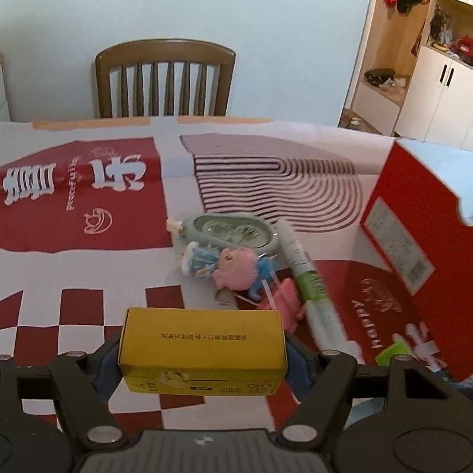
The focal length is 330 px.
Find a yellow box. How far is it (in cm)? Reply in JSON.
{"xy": [202, 343], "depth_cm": 13.0}
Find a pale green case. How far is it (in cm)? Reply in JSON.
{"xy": [229, 230], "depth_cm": 28.9}
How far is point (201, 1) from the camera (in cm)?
81.8
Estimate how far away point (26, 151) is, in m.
0.38
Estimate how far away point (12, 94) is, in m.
0.89
